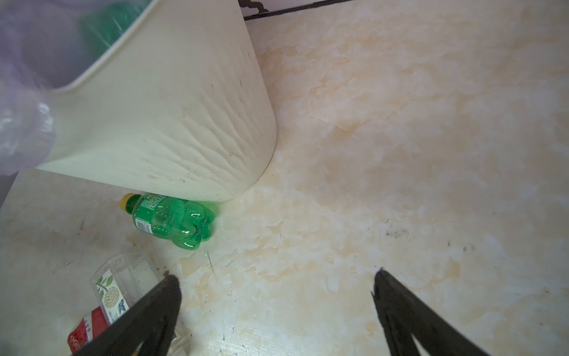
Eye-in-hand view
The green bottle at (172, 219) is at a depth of 0.281 m.
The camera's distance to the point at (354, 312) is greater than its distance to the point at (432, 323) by 0.175 m.
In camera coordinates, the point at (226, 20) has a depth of 0.151 m.
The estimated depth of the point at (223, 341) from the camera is 0.264 m.
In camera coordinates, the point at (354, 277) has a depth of 0.248 m.
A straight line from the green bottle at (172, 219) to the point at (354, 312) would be 0.261 m long.
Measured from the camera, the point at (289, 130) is 0.337 m away.
